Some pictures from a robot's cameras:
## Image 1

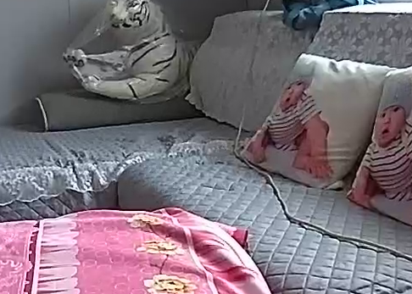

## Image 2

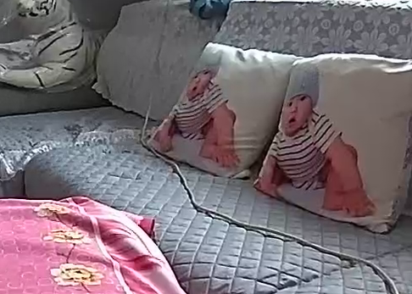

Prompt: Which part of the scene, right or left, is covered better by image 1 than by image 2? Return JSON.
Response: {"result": "left"}

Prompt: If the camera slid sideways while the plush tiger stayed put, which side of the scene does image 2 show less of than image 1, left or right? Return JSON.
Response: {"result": "left"}

